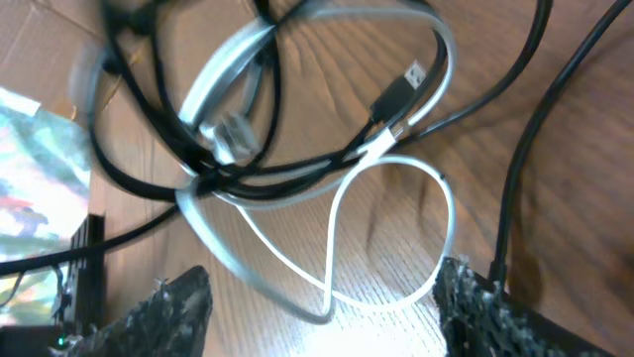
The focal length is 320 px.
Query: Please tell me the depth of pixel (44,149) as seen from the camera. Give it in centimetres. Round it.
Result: The camera is 76 cm from pixel (44,149).
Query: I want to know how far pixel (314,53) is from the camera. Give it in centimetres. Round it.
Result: Looks like 30 cm.
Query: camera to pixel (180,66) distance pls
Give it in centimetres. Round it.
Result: The depth is 51 cm.
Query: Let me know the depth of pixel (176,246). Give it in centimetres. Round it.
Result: Roughly 34 cm.
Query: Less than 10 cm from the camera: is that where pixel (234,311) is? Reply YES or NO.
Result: NO
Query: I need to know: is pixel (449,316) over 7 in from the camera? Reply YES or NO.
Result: NO
